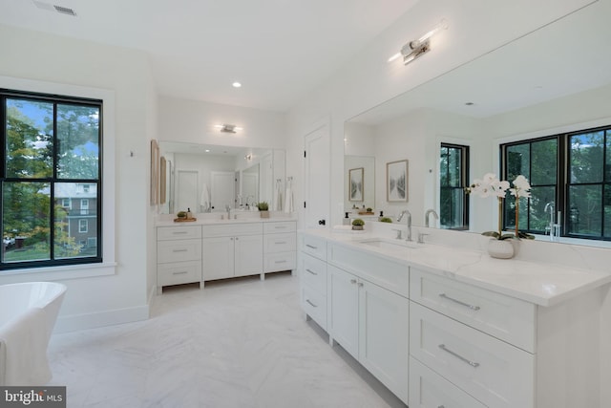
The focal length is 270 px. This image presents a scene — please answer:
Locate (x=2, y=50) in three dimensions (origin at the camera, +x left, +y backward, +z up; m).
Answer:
(2.61, -2.30, 1.33)

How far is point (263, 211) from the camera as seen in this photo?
438 centimetres

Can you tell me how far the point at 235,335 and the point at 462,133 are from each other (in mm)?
2449

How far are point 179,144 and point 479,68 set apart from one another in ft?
12.2

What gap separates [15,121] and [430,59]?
353 cm

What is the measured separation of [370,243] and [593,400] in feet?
4.65

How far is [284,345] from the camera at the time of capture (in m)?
2.24

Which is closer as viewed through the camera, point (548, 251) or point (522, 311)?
point (522, 311)

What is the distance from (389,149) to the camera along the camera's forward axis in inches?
92.4

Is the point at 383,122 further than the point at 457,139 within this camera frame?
Yes

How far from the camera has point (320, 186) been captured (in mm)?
3479

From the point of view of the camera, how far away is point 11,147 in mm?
2361

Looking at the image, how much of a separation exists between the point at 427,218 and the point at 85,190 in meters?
3.13

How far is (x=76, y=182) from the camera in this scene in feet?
8.41

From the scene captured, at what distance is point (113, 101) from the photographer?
8.55 ft

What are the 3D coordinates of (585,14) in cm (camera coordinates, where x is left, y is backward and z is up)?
(-129, -123, 87)

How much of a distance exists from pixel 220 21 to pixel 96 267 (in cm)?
253

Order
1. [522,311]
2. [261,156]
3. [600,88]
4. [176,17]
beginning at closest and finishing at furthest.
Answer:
[522,311], [600,88], [176,17], [261,156]

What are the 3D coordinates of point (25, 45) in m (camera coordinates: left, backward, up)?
(2.48, -2.36, 1.40)

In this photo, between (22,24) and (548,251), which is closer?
(548,251)

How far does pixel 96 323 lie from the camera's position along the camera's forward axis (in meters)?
2.56

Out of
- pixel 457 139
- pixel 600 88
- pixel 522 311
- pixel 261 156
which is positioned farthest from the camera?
pixel 261 156

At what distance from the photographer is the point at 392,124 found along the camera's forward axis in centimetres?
233
